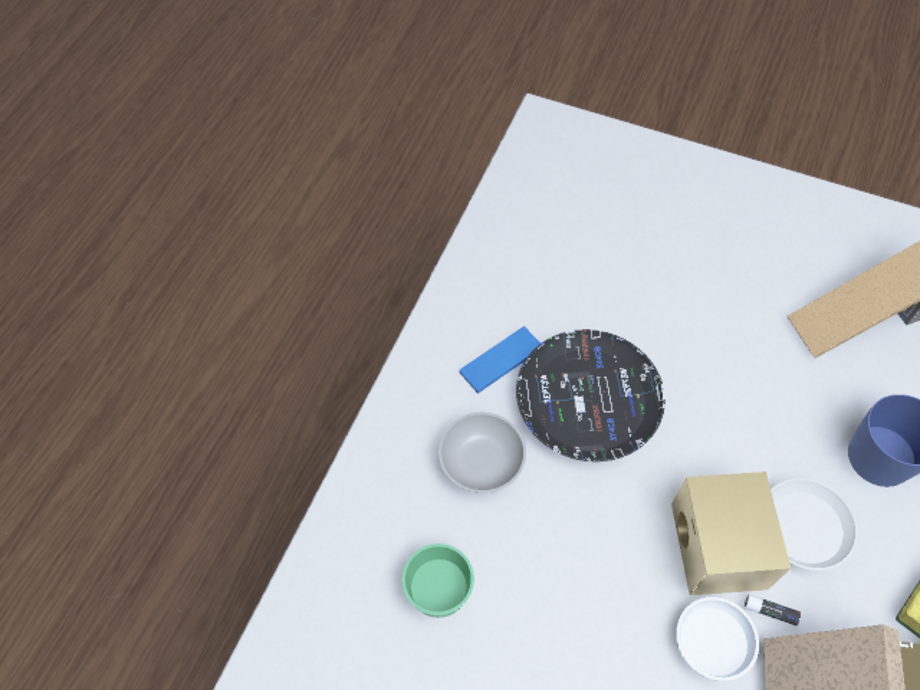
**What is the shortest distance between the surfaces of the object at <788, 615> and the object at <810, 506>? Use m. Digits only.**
0.041

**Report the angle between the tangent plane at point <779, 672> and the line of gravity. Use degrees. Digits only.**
37

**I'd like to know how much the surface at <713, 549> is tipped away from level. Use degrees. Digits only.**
0

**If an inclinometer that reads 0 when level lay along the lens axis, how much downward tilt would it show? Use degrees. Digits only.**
60

